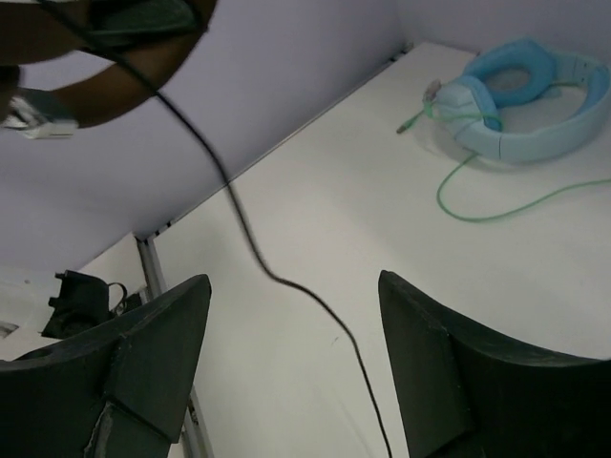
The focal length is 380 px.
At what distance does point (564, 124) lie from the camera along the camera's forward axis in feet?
1.378

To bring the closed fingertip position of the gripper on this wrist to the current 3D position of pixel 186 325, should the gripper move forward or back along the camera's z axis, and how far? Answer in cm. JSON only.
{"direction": "back", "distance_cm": 3.1}

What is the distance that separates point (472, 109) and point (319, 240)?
0.267m

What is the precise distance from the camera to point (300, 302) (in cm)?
50.0

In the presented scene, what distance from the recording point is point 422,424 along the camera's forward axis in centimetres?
9.5

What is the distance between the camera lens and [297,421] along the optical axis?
0.405 m

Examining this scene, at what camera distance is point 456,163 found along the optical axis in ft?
1.754

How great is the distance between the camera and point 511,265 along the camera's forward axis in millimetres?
411

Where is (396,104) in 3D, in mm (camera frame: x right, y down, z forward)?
(162, -231, 684)

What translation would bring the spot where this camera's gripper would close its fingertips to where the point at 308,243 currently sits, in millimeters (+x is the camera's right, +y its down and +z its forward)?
(7, -1, 412)

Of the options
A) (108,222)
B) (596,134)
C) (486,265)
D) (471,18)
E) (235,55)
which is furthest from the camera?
(108,222)

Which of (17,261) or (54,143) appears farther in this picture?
(17,261)

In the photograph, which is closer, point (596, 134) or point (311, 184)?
point (596, 134)

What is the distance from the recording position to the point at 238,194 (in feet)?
2.358

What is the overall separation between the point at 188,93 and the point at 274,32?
19.7 cm

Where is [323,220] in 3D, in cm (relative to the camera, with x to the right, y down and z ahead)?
(2.4, -1.7, 57.7)

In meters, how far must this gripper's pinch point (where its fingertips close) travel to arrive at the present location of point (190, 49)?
0.201

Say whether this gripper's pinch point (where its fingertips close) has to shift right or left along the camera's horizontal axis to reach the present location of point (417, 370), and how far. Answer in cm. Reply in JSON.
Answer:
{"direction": "right", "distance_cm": 3.4}

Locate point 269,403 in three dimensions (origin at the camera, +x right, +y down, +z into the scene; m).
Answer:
(-0.043, 0.197, 0.431)

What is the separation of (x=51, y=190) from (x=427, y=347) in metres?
0.774

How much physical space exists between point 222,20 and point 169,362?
2.286 ft

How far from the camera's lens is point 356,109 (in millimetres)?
727

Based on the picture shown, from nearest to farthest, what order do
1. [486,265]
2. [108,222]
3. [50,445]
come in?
[50,445]
[486,265]
[108,222]

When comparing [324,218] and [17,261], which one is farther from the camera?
[17,261]

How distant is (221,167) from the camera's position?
2.570 ft

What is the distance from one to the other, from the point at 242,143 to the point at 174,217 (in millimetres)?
214

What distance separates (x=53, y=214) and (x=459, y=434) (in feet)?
2.654
